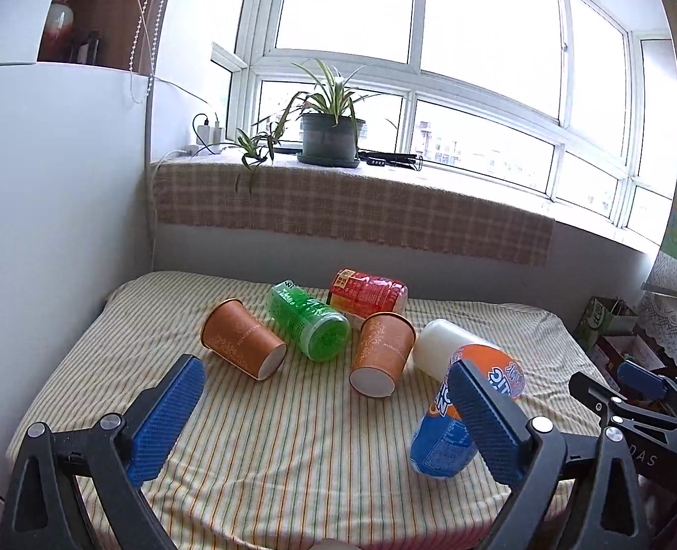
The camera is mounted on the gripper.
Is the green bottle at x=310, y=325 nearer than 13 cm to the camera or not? nope
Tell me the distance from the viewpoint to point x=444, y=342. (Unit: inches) The camera is 12.8 in from point x=444, y=342.
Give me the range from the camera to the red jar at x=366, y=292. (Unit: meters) Roughly 0.388 m from the viewpoint.
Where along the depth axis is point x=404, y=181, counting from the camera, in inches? 21.8 in from the camera.
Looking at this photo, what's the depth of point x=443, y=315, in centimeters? About 49.4 cm.
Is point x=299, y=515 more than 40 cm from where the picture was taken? nope
